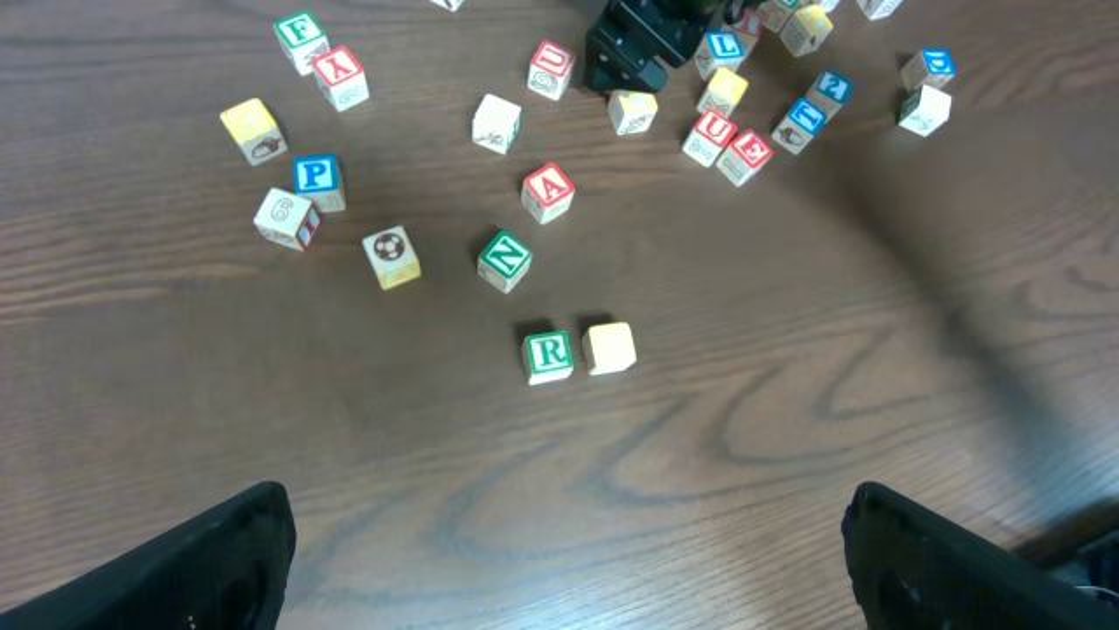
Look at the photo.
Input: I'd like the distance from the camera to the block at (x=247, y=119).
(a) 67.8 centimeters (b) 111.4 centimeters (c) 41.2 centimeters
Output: c
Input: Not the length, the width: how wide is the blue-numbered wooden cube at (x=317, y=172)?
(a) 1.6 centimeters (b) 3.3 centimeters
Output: b
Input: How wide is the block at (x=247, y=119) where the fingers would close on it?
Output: 3.1 centimeters.
